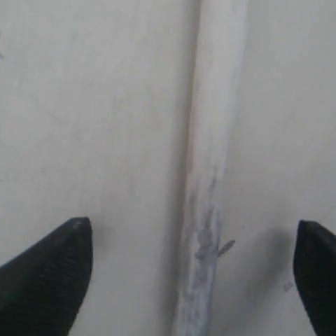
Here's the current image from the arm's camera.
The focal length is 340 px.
how far to the drumstick @ column 210, row 175 from gripper tips in each direction
[mm]
Answer: right: 3 / up: 25 / forward: 2
